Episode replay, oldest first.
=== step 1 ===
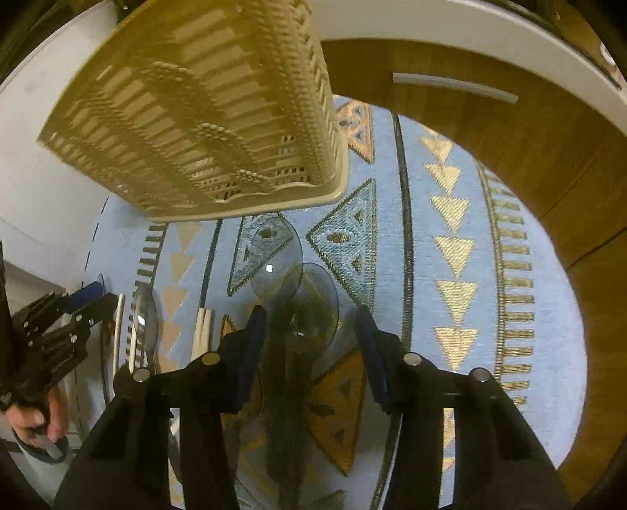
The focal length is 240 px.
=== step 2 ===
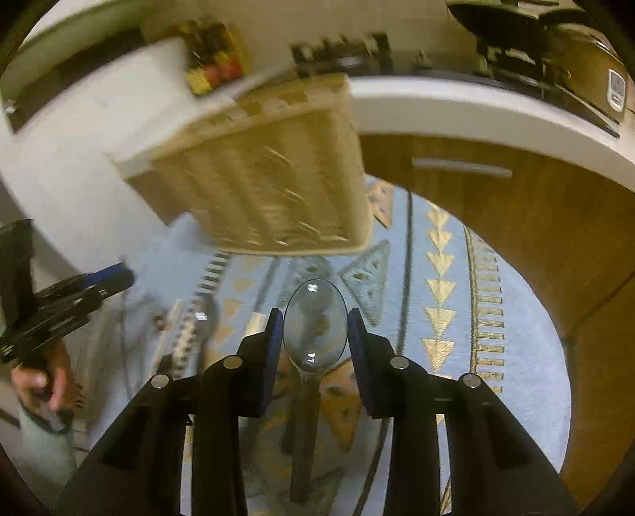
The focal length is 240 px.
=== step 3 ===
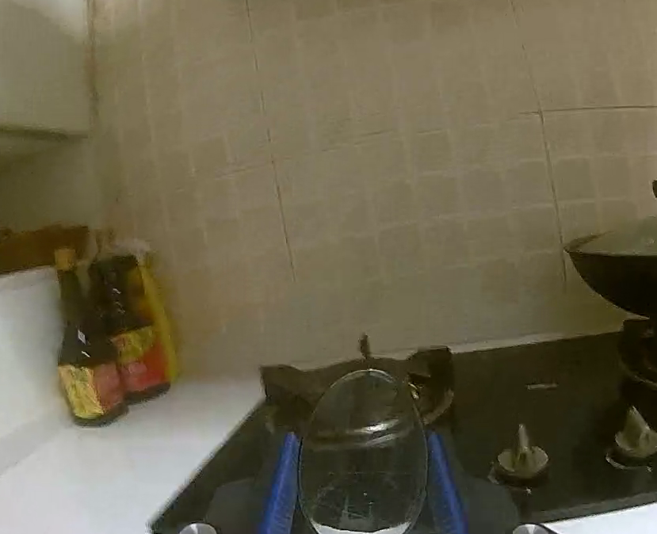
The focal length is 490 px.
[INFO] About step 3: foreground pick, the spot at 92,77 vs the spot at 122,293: the spot at 122,293
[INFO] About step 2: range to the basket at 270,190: 7.4 in
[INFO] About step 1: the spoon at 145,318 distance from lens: 6.2 in
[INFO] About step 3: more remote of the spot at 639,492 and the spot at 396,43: the spot at 396,43
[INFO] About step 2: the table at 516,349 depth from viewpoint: 5.5 in
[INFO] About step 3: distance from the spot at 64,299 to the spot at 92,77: 19.6 in
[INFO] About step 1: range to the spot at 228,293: 6.0 in
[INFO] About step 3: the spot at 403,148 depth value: 30.5 in
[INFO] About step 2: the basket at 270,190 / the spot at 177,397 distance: 6.3 in
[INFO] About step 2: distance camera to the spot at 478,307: 6.7 in
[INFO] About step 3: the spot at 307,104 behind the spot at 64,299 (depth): 5.1 in
